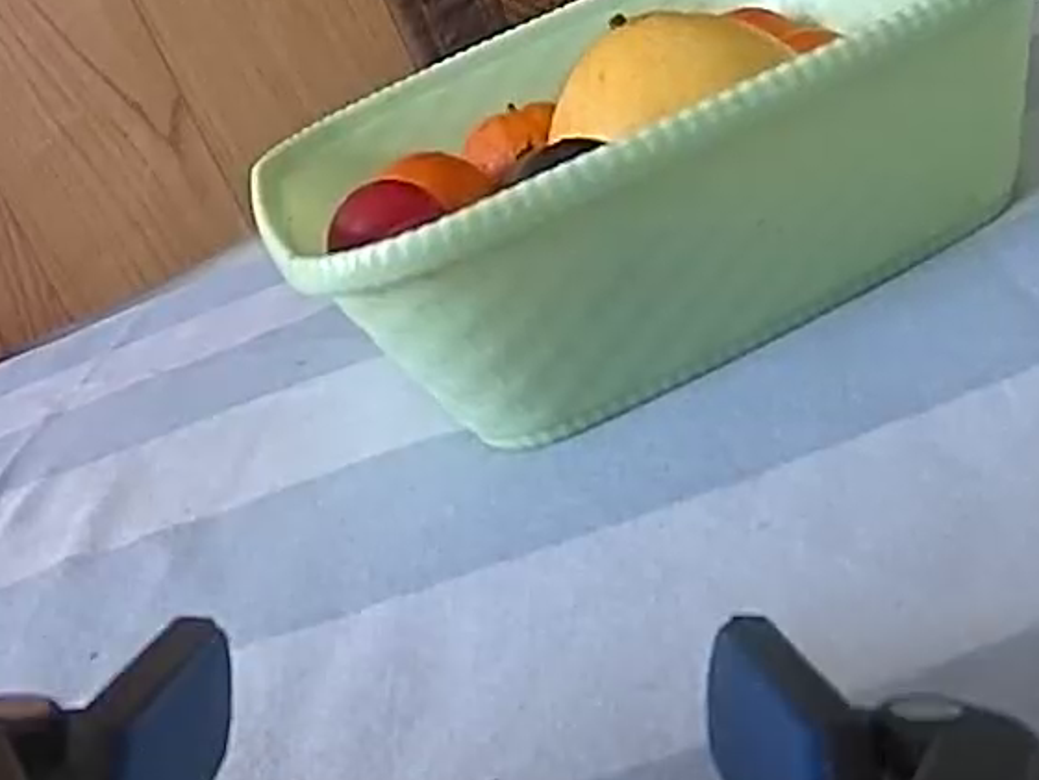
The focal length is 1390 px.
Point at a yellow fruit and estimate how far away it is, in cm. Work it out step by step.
Position in the image: (654, 63)
Opposite edges: (555, 110), (745, 22)
Size in the image = sqrt((745 - 555)^2 + (110 - 22)^2) = 209 px
Physical size: about 4.4 cm
Depth = focal length * physical size / size in the image = 1390 * 4.4 / 209 = 29.3 cm
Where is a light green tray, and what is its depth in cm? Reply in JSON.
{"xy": [623, 273], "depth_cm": 25.3}
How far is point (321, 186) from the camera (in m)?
0.390
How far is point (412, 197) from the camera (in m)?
0.326
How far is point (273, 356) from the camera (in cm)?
40.4
